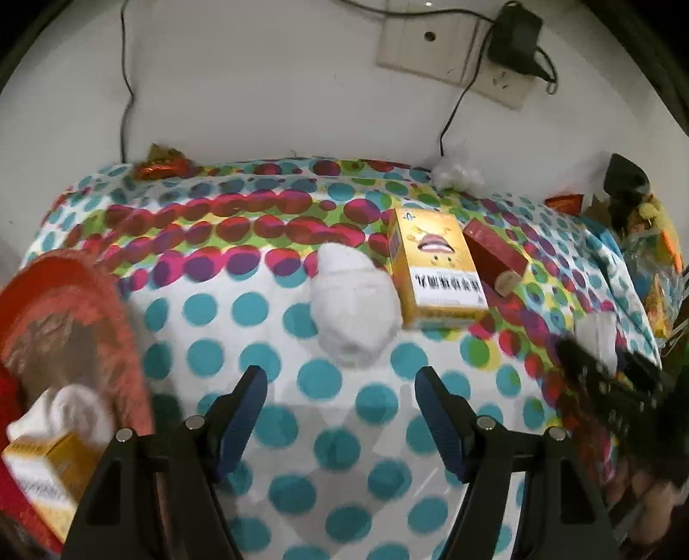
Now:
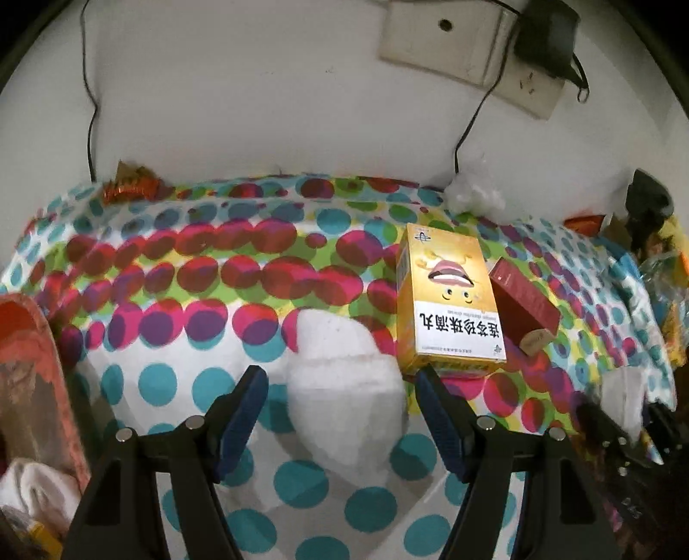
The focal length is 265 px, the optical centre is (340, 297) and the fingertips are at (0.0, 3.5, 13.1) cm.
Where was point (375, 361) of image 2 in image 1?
[375, 272]
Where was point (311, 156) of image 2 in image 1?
[320, 143]
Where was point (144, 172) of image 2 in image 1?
[175, 154]
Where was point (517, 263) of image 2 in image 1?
[494, 229]
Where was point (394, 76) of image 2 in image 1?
[389, 79]
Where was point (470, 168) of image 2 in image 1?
[453, 152]
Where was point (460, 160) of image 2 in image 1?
[444, 145]
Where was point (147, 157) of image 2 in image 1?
[176, 143]
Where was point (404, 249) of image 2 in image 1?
[395, 225]
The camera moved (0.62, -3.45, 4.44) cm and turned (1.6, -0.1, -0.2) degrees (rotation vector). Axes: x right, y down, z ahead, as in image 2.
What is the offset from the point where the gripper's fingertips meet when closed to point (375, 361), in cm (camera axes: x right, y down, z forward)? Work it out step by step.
Same point in image 1: (375, 272)
Lens distortion: small
Corrected for the turn = (375, 272) rotated by (-1.6, 0.1, 0.2) degrees = (375, 280)
Shift in y = 280 - 361 = -81 px
Pixels from centre = 280 - 297 = -17 px
Depth = (focal length * move down - pixels from centre * move ahead) / shift = (265 * (-3.45) - (-17) * 4.44) / (-81) = (-914.25 - (-75.48)) / (-81) = -838.77 / (-81) = 10.4 cm
Right of the camera = (x - centre x) * depth / focal length = (375 - 340) * 10.4 / 265 = 1.4 cm
Down from the camera = (y - centre y) * depth / focal length = (361 - 297) * 10.4 / 265 = 2.5 cm
Offset = (right, down, depth) - fingertips = (1.4, 2.5, 10.4) - (0.0, 3.5, 13.1) = (1.4, -1.0, -2.7) cm
Is that point where the fingertips would close? maybe
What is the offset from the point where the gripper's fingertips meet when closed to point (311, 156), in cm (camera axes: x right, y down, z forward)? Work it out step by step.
Same point in image 1: (320, 143)
Lens distortion: too large to triangulate
Depth by eye ~ 20.5 cm
Right of the camera ~ -2.5 cm
Down from the camera ~ -12.2 cm
Offset = (right, down, depth) - fingertips = (-2.5, -12.2, 20.5) - (0.0, 3.5, 13.1) = (-2.5, -15.7, 7.4) cm
Is that point where the fingertips would close? no
